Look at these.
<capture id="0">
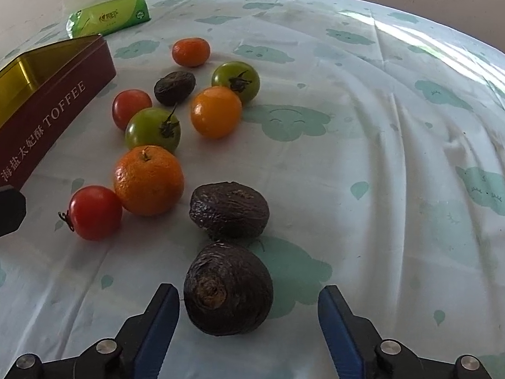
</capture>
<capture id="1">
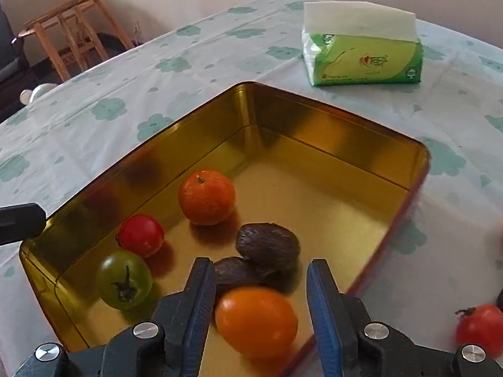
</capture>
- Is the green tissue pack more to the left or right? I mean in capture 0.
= left
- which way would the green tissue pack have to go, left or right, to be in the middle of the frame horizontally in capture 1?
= left
